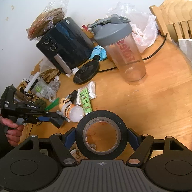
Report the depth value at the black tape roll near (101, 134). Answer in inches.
10.2in.
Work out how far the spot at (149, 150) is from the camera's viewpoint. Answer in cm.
6.5cm.
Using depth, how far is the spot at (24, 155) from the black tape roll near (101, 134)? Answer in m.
0.222m.
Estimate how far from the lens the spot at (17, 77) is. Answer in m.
0.934m.
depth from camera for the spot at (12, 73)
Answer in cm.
88.9cm.
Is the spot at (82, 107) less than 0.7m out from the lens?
Yes.
